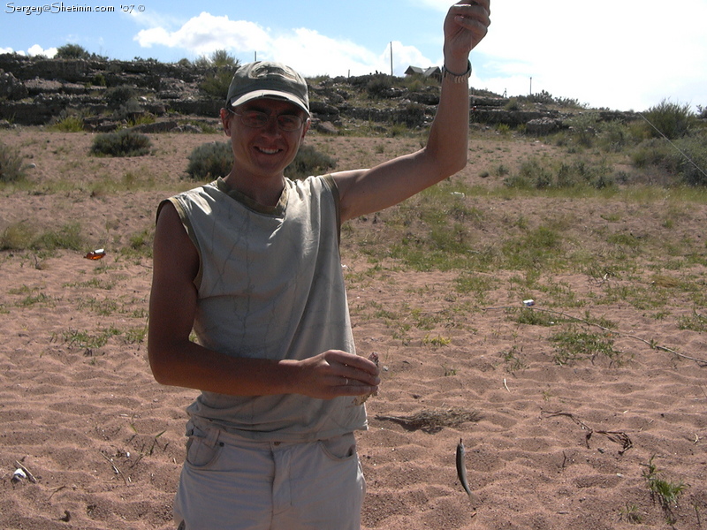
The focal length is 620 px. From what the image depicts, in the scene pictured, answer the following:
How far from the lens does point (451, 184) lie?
14.6 metres

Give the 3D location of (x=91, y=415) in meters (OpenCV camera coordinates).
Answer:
(-1.67, 0.96, 3.95)

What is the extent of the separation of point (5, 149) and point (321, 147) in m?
8.18

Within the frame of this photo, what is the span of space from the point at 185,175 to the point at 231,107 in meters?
14.1

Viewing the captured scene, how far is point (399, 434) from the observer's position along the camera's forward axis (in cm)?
376

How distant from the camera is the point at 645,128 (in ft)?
80.2

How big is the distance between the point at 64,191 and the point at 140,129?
10.3m

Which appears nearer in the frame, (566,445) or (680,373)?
(566,445)

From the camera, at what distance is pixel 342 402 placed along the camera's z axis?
5.23ft

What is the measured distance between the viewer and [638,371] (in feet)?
15.8

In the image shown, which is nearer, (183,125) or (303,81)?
(303,81)

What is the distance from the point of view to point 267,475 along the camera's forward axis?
148 centimetres

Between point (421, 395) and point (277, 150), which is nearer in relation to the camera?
point (277, 150)

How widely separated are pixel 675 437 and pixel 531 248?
6635 mm

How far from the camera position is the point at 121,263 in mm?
8625

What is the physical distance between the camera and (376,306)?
21.8 ft

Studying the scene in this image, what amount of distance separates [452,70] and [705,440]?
3018mm

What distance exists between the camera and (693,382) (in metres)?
4.56

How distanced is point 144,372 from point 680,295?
5863 millimetres

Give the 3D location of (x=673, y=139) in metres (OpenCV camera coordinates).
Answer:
(11.22, -4.41, 21.75)

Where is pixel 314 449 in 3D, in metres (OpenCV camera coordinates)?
(-0.10, 0.46, 1.54)

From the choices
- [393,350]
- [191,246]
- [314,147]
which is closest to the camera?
[191,246]

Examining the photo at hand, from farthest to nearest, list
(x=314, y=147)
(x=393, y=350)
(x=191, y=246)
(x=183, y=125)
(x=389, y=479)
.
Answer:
(x=183, y=125)
(x=314, y=147)
(x=393, y=350)
(x=389, y=479)
(x=191, y=246)
